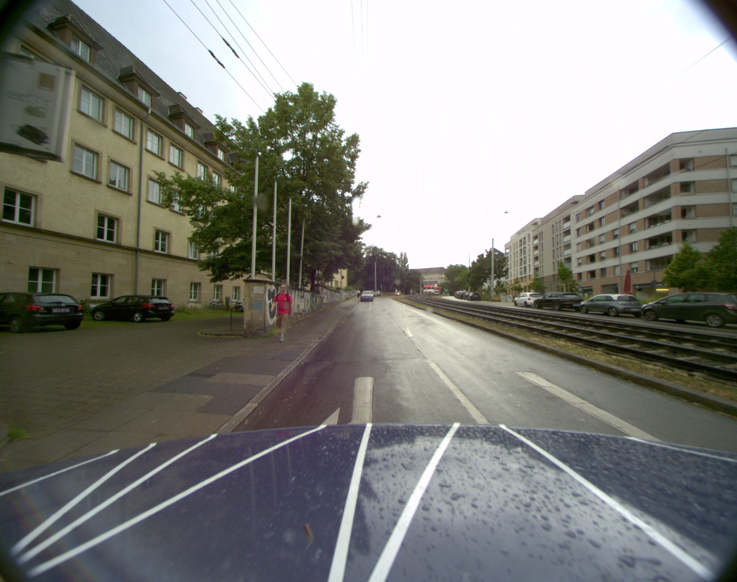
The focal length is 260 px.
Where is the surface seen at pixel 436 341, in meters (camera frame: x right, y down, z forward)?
(2.21, 1.57, 8.59)

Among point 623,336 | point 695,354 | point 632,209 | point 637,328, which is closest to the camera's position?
point 695,354

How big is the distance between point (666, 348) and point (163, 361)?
1350 cm

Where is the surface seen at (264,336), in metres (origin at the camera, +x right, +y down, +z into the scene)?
(-3.52, 1.42, 8.60)

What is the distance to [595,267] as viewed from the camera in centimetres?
4551

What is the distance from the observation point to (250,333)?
8333 mm

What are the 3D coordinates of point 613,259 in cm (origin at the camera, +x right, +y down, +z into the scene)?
(3886, -552, 4128)

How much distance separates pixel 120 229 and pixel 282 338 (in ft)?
60.9

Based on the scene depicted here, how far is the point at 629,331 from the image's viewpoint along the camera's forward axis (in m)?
10.6

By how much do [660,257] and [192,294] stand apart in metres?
54.4

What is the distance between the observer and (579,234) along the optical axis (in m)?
50.7

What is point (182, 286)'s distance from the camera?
2248 centimetres

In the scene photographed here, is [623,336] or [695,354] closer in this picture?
[695,354]

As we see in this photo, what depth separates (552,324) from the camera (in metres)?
13.1

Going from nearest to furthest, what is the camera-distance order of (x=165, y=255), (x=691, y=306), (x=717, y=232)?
(x=691, y=306)
(x=165, y=255)
(x=717, y=232)

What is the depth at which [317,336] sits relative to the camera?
9536mm

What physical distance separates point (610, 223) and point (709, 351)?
157 feet

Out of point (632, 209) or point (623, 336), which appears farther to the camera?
point (632, 209)

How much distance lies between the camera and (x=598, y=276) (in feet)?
147

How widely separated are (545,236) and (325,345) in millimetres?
73268

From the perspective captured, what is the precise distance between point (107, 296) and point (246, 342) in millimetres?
16479

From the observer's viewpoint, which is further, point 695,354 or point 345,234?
point 345,234

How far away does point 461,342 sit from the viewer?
27.4 feet
